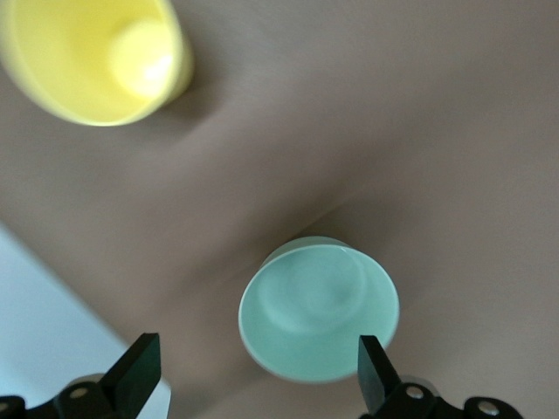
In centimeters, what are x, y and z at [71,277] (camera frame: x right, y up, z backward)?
(-17.2, -5.2, -27.3)

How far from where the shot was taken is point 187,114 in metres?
0.24

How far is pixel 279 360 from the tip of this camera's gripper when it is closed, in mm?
125

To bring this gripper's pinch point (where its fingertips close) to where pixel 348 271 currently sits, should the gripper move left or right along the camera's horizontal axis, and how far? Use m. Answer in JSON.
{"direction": "right", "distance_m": 0.066}

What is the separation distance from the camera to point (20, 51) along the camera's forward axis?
162 mm

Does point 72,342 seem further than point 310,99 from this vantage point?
Yes

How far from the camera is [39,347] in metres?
0.26

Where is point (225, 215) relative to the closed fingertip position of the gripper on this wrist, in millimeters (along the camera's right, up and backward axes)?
(-33, 61, -99)

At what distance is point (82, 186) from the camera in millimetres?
251

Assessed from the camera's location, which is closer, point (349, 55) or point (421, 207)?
point (349, 55)

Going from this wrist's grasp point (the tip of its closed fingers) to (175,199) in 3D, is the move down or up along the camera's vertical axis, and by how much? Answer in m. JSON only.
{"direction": "up", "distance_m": 0.073}

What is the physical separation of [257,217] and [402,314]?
158 mm

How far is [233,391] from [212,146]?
0.23m

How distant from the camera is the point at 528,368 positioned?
328 millimetres

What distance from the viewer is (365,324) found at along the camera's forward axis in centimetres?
28.5

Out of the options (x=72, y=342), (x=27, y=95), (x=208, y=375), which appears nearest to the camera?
(x=27, y=95)

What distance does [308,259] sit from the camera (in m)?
0.28

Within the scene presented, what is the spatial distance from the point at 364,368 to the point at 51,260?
0.838ft

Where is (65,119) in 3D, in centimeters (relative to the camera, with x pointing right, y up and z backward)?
(-15.3, 6.6, -23.6)

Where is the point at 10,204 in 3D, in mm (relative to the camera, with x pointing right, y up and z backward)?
(-205, 6, -253)

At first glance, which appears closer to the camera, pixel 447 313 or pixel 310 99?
pixel 310 99

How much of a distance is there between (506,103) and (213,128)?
0.707ft

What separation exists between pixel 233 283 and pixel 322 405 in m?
0.16

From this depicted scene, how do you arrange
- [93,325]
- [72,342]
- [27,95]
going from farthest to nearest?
[93,325] → [72,342] → [27,95]

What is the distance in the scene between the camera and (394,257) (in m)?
0.28

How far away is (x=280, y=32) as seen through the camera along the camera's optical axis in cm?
22.6

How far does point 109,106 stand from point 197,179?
7.5cm
